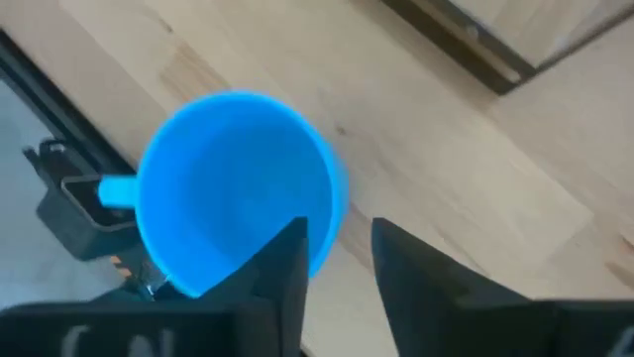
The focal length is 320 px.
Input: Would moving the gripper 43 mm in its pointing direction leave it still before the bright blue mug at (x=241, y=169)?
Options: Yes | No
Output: Yes
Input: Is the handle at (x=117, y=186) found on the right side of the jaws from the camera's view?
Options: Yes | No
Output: No
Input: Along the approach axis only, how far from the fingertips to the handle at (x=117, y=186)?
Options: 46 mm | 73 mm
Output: 46 mm
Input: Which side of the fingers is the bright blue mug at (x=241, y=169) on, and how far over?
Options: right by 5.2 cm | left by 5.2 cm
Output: left by 5.2 cm
